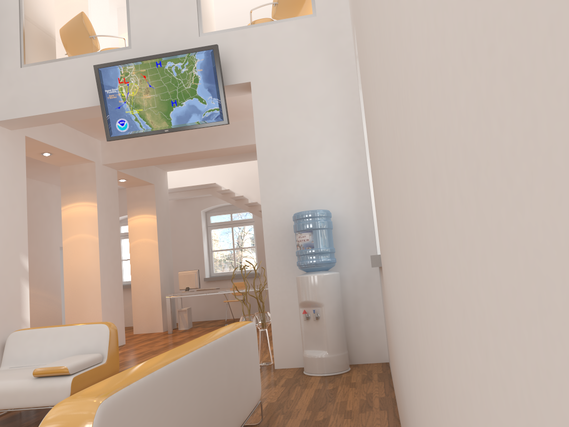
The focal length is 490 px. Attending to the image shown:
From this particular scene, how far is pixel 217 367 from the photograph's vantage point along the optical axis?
7.32ft

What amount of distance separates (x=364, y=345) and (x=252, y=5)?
3.77 meters

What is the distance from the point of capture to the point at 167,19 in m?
5.52

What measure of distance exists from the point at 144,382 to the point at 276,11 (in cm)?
469

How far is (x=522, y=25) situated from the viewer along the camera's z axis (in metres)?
0.20

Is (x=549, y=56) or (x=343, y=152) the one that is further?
(x=343, y=152)

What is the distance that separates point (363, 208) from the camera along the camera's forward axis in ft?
16.1

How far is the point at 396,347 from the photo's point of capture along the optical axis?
213 cm

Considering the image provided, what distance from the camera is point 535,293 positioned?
215mm

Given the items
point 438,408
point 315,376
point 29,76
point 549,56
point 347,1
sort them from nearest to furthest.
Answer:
point 549,56
point 438,408
point 315,376
point 347,1
point 29,76

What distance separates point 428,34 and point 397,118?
0.41m

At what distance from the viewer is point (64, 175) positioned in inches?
317

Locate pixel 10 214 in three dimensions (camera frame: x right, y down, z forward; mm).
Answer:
(-3305, 10, 5939)

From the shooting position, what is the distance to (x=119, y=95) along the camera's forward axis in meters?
5.32

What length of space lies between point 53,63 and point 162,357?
5036 millimetres

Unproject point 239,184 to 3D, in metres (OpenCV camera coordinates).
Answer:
(-1.08, -0.70, 11.85)

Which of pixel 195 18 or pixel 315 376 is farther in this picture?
pixel 195 18

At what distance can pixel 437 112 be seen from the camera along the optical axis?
0.42m

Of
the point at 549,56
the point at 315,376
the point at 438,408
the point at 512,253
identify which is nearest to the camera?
the point at 549,56

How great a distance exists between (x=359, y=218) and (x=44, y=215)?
833 cm

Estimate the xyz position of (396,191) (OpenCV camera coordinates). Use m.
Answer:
(0.24, -0.05, 1.04)

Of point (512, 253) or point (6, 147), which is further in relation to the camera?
point (6, 147)

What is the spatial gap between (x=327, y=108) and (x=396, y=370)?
319 cm
